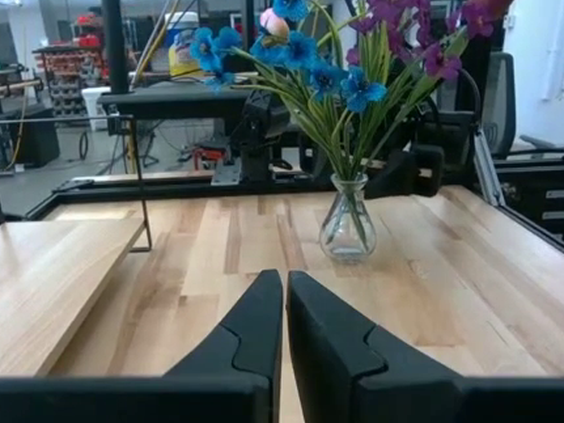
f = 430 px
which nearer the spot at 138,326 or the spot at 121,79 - the spot at 138,326
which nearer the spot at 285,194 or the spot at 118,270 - the spot at 118,270
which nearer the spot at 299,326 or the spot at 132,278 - the spot at 299,326
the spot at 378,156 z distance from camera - 52.8 centimeters
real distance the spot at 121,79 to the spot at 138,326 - 82.4 centimeters
